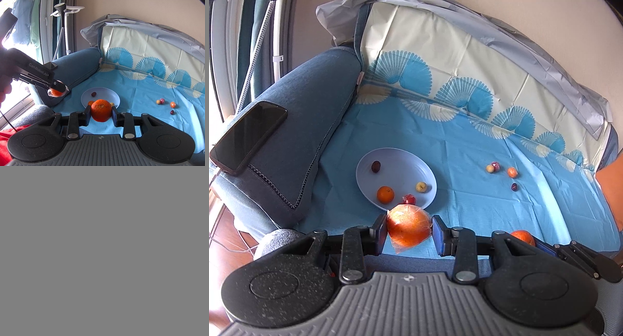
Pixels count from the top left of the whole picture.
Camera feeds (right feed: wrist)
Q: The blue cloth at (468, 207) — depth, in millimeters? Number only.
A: 489
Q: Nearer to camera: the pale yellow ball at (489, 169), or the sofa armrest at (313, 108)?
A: sofa armrest
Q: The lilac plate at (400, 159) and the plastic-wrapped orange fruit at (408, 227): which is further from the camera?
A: lilac plate
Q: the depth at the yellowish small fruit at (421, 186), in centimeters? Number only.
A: 46.3
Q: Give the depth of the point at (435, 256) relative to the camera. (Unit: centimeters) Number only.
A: 37.3
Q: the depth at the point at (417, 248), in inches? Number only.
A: 14.8
